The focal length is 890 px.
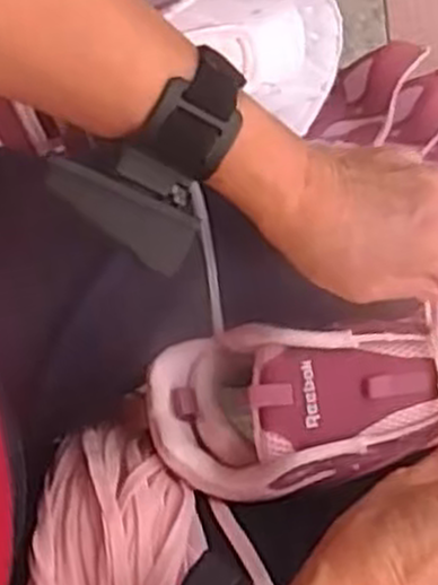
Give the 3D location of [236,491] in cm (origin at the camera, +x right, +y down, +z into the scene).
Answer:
(1.1, 10.5, 49.2)

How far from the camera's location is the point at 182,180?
1.245 ft

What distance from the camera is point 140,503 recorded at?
476 mm

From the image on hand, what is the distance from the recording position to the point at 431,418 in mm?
459

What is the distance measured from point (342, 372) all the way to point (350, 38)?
582 millimetres

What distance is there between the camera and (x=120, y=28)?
33.6cm

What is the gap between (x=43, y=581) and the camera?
46.2 cm

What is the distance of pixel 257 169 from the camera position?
371 mm

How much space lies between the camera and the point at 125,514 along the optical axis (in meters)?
0.472

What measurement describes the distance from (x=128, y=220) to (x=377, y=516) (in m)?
0.169

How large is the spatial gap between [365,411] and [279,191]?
136 millimetres

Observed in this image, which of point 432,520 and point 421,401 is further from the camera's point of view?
point 421,401

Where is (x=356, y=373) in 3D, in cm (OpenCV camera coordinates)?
(7.0, 4.0, 45.3)

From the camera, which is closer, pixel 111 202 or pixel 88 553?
pixel 111 202

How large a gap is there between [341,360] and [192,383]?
89 millimetres

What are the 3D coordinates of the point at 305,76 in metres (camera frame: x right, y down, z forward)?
(0.070, -0.176, 0.711)

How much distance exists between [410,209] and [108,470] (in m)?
0.215

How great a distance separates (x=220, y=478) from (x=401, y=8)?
0.625 meters

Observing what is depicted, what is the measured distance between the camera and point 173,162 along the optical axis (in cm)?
36.7

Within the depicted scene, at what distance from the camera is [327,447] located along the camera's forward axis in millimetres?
449
